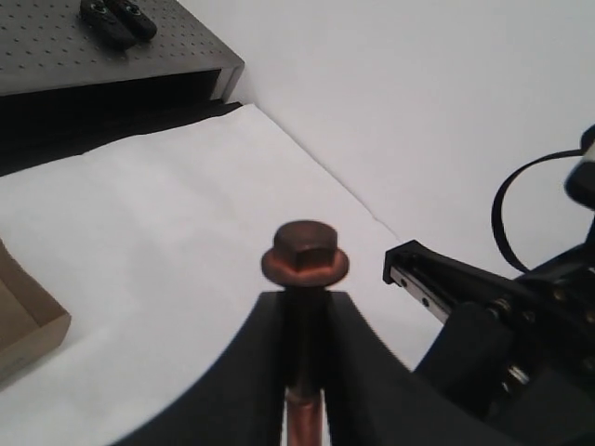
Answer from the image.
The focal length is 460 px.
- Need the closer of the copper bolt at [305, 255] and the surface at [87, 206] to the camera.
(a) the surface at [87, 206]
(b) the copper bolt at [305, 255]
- b
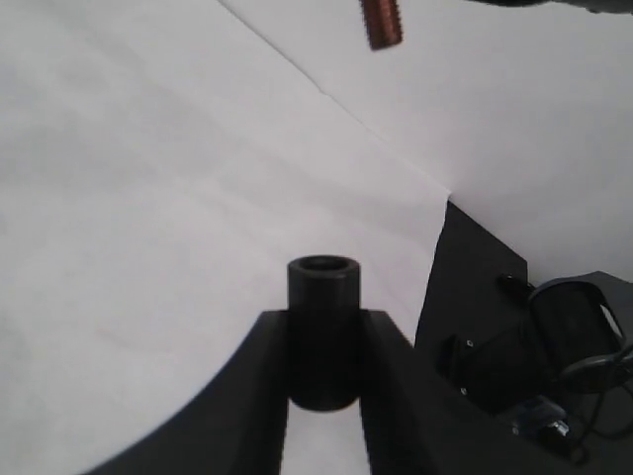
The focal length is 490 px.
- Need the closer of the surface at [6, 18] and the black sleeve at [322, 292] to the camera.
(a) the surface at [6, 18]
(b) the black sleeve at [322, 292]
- b
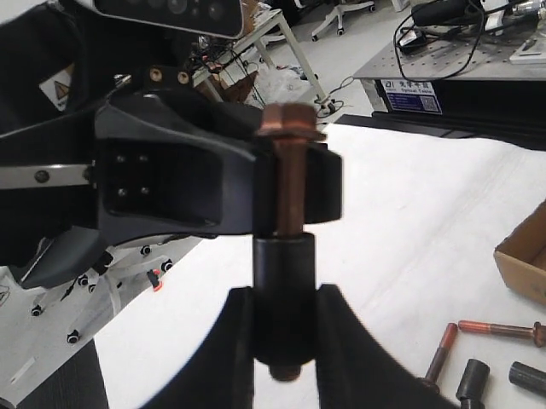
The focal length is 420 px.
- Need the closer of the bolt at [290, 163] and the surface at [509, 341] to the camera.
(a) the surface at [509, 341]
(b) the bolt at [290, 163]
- b
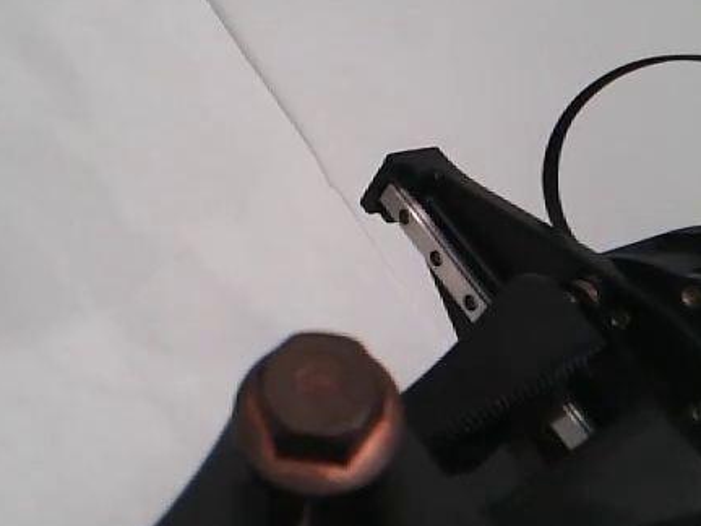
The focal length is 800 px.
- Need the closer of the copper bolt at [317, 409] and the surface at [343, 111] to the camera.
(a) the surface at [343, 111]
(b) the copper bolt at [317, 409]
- b
